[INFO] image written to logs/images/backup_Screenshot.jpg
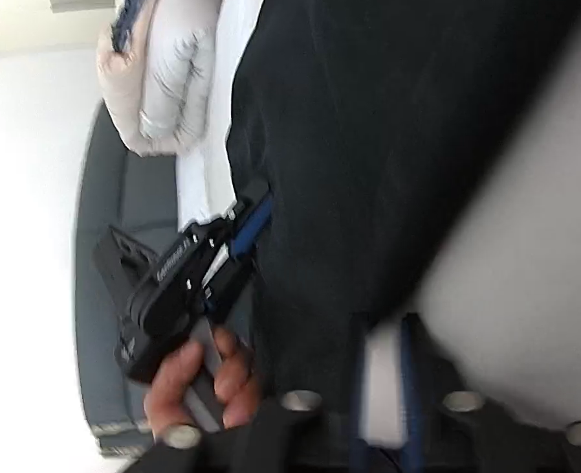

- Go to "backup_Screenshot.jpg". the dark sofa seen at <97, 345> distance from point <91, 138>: 118 cm
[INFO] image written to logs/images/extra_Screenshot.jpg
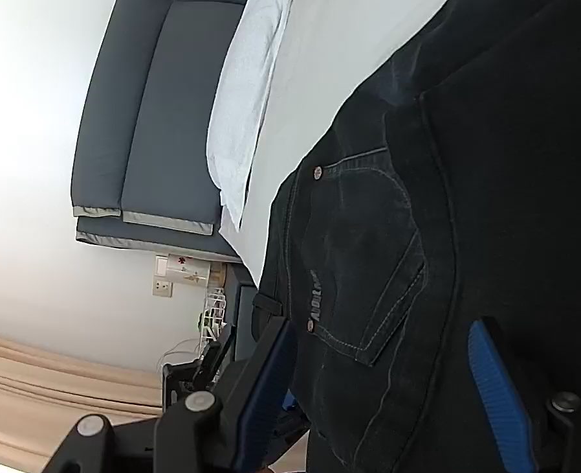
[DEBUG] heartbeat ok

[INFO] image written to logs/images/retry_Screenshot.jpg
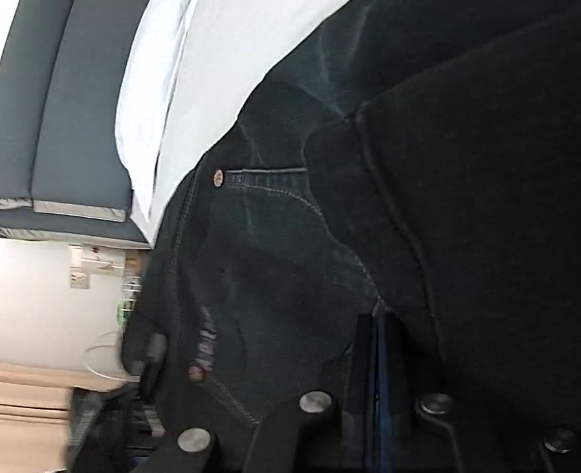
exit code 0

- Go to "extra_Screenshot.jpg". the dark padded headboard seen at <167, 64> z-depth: 141 cm
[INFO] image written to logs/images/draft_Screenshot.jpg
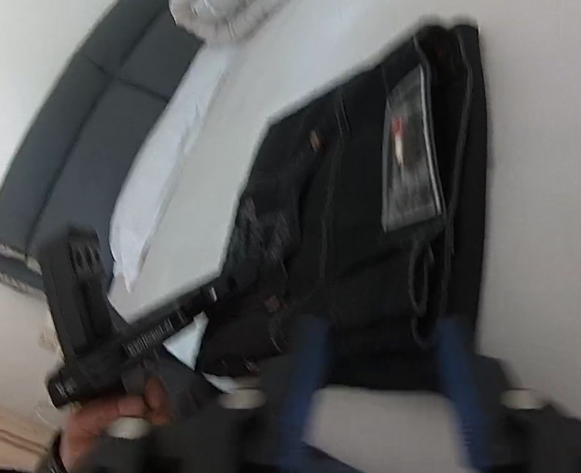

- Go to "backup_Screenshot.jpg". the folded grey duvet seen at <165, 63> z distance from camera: 112 cm
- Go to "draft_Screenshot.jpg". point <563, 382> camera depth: 11 cm
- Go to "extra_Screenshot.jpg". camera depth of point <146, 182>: 139 cm
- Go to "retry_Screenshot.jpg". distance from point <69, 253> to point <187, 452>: 150 cm
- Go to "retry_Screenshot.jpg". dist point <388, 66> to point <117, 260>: 143 cm
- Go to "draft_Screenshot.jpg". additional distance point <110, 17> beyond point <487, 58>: 144 cm
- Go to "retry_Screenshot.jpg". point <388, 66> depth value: 13 cm
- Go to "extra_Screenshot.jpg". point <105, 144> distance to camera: 139 cm
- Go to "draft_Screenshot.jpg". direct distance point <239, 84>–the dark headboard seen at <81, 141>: 95 cm
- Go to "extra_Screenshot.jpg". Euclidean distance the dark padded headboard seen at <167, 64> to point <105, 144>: 38 cm
